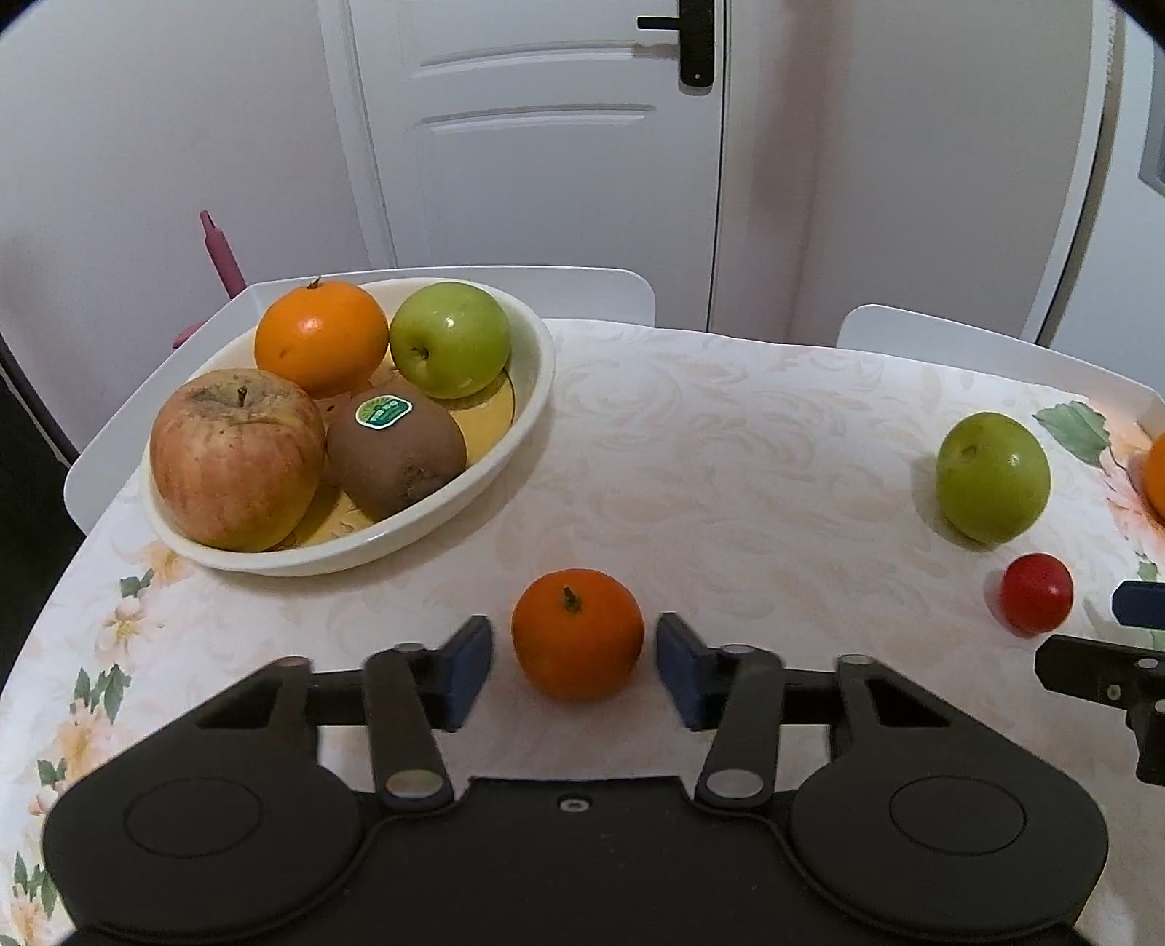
Scanning this image right to left, as in Arabic, would you reach the red tomato at (1037, 583) after or before the centre? Answer: Before
To check whether a tray fits between them, you run a ruler from the kiwi toward the red tomato at (1037, 583). Which way in the picture does it point, left or right? Answer: Right
Which side of the frame, right or left, holds the kiwi? Answer: Left
